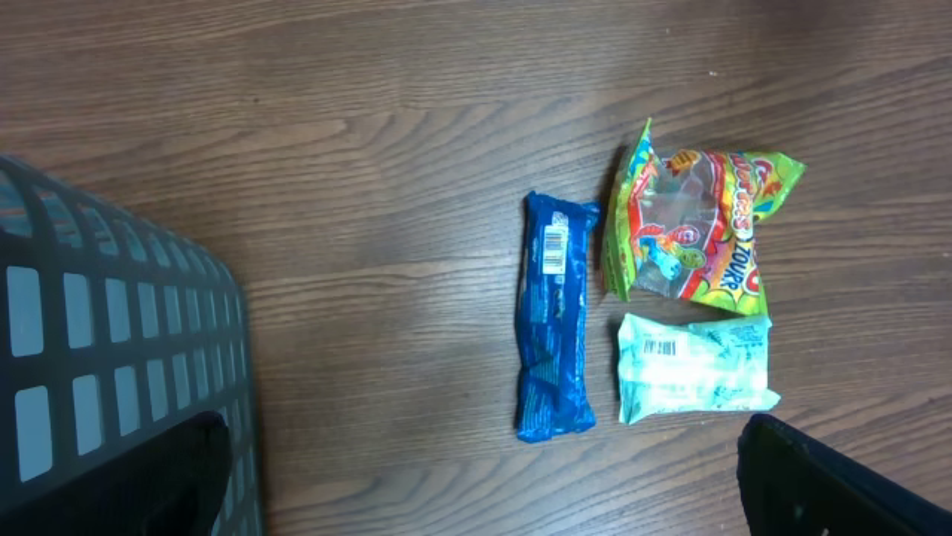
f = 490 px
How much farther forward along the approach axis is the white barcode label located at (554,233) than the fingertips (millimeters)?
The white barcode label located at (554,233): 267 millimeters.
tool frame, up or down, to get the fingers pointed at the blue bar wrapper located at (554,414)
In the tool frame, the vertical direction toward the blue bar wrapper located at (554,414) is down.
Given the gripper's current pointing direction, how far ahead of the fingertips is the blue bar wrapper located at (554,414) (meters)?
0.201 meters forward.
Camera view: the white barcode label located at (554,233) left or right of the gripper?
Easy: right.
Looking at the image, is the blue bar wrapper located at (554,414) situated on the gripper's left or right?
It's right for the blue bar wrapper located at (554,414).
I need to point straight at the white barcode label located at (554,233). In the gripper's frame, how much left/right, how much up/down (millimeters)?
To center the white barcode label located at (554,233) on the tool axis, the gripper moves 57 millimeters right and 63 millimeters down.
